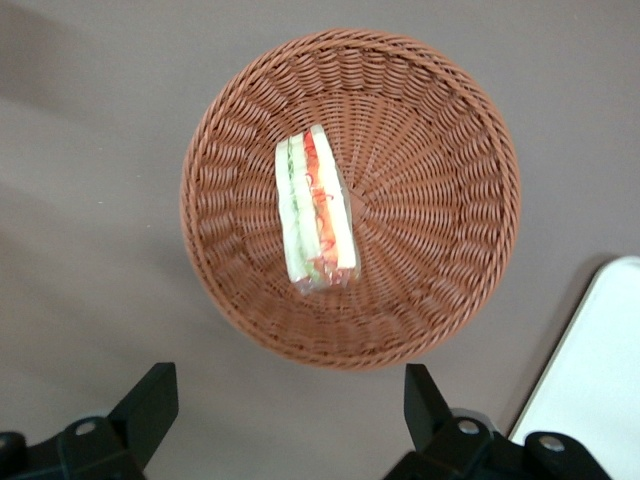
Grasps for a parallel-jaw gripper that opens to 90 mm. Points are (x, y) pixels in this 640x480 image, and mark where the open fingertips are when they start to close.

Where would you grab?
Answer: [[273, 218], [352, 197]]

